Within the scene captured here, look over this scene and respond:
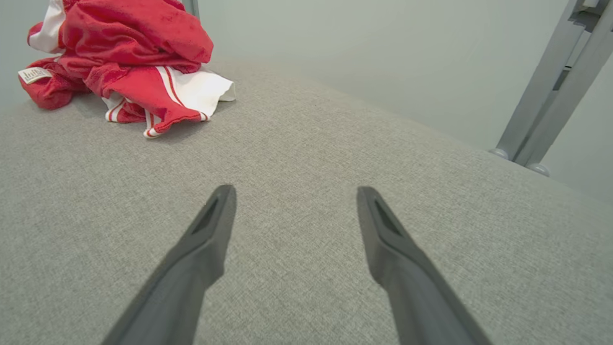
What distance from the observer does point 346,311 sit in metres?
0.174

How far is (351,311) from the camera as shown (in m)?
0.174

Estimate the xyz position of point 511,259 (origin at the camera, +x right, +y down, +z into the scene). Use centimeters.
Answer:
(13.6, 5.8, 21.1)

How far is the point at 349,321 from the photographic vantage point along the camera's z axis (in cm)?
17.0

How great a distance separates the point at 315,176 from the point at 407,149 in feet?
0.361

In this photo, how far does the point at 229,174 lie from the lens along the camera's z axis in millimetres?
259

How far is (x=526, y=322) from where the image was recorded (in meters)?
0.177

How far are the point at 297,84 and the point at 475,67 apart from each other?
0.338 meters

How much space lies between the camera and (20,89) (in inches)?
27.05

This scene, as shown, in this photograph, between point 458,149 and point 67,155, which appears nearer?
point 67,155

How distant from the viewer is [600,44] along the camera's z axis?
17.56 inches

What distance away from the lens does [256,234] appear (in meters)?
0.212

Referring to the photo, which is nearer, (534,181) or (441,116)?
(534,181)

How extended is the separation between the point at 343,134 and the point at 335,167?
2.40 inches

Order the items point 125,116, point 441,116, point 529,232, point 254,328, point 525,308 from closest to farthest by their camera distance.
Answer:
point 254,328
point 525,308
point 529,232
point 125,116
point 441,116

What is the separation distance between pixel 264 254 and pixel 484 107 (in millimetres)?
546

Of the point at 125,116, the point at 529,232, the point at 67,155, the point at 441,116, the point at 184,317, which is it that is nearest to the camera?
the point at 184,317

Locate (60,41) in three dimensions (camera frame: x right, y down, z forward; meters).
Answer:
(-0.279, -0.149, 0.320)

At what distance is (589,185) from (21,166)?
78.8cm

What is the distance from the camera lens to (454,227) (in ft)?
0.753

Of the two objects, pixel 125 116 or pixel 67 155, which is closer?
pixel 67 155

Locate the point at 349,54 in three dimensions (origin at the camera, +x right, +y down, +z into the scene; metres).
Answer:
(0.098, -0.271, 0.710)

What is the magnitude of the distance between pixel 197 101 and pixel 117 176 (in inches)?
4.93
